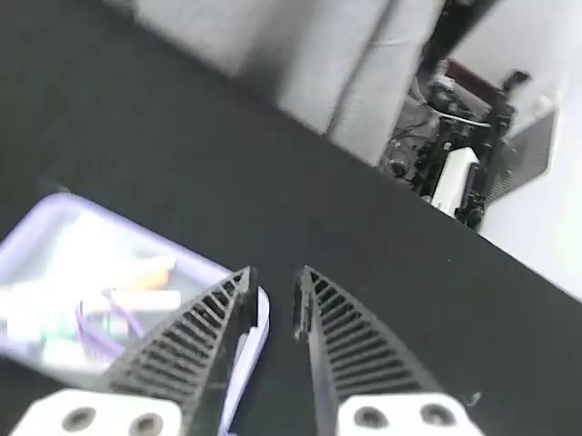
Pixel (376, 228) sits 437 mm from the camera.
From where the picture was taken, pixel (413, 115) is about 1563 mm away.
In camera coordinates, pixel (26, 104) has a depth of 392 mm.
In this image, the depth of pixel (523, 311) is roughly 452 mm.
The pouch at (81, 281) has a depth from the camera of 335 mm.
